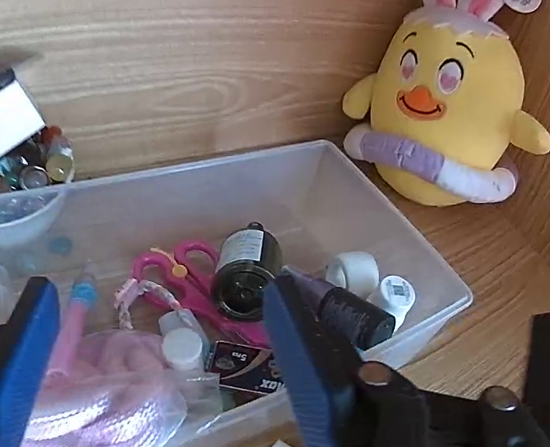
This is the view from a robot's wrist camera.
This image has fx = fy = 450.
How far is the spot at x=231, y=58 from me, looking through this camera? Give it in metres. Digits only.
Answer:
0.360
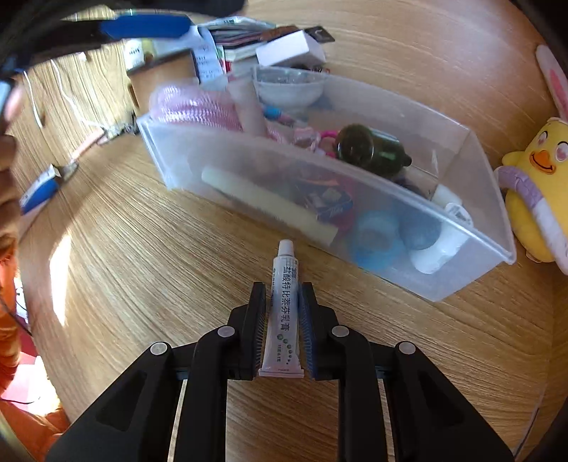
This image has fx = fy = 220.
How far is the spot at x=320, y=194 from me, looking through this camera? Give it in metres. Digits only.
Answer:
0.107
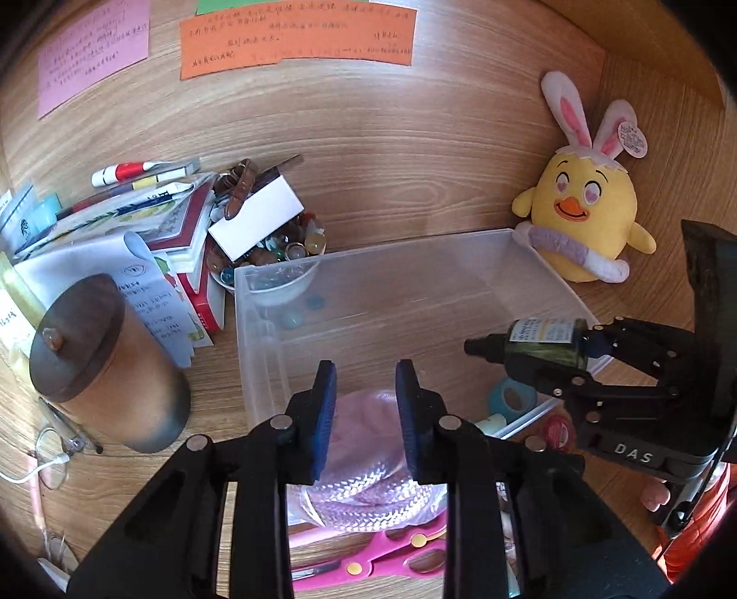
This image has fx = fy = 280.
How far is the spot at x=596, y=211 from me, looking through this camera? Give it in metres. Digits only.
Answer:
0.234
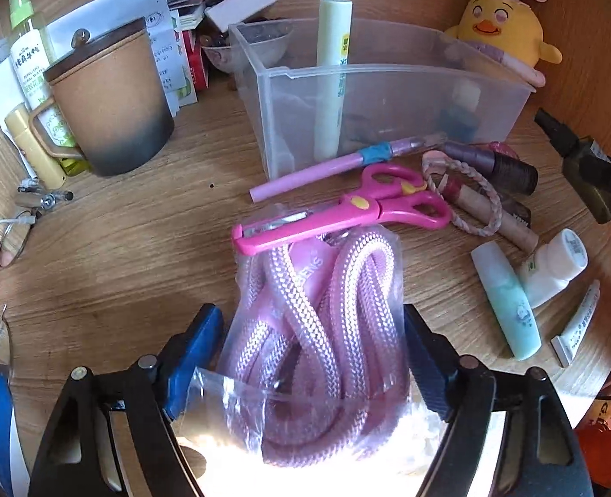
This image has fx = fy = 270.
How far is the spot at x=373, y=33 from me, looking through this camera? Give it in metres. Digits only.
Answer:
0.214
